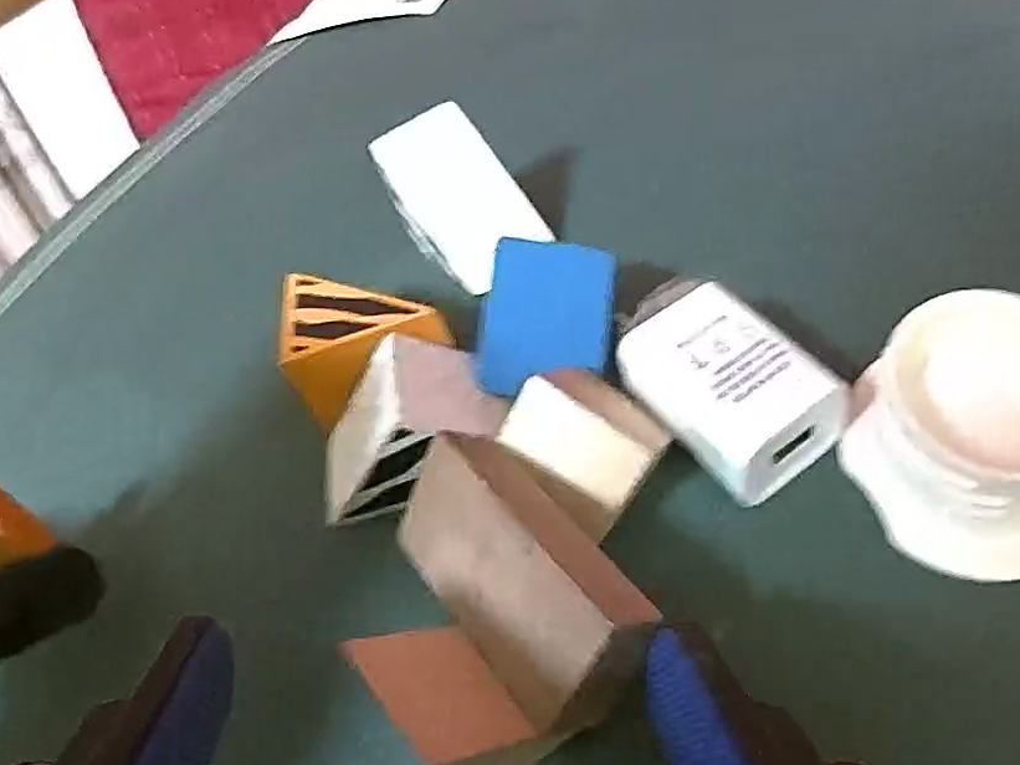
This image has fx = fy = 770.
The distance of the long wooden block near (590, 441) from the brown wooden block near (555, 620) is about 4.5 cm.
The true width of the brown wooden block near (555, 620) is 2.8 cm.
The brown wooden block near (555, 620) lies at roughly 11.6 cm from the camera.
